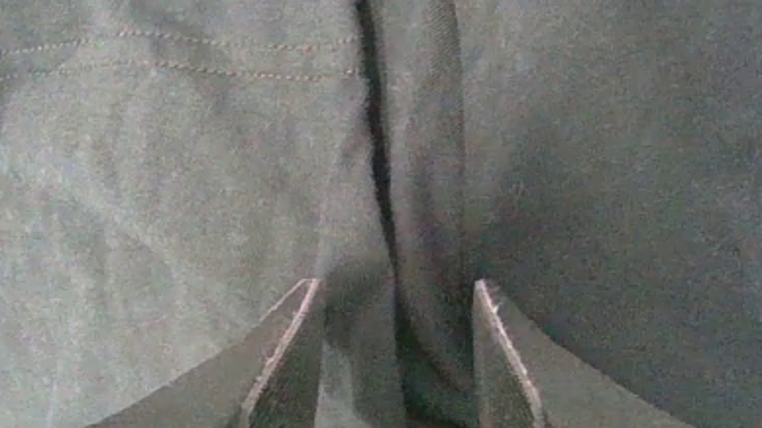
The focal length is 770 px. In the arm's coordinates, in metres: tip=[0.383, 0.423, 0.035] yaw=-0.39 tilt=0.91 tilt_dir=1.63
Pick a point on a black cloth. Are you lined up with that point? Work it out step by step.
Black cloth: pixel (177, 20)
Where the gripper would land if it went straight down: (418, 288)
Gap right in the image ≈ -0.063 m
Gap up in the image ≈ 0.058 m
Image right, in the arm's axes = (cos(yaw), sin(yaw)) = (cos(-0.39), sin(-0.39)) = (0.925, -0.380)
Image up, in the arm's axes = (-sin(yaw), cos(yaw)) = (0.380, 0.925)
Move = gap right · image right + gap up · image up = -0.063 · (0.925, -0.380) + 0.058 · (0.380, 0.925) = (-0.036, 0.078) m
Goal = tip + move = (0.383, 0.423) + (-0.036, 0.078) = (0.347, 0.501) m
Length of the move = √((-0.036)² + 0.078²) = 0.086 m
Lined up (within 0.02 m)? 0.086 ≥ 0.02, so no
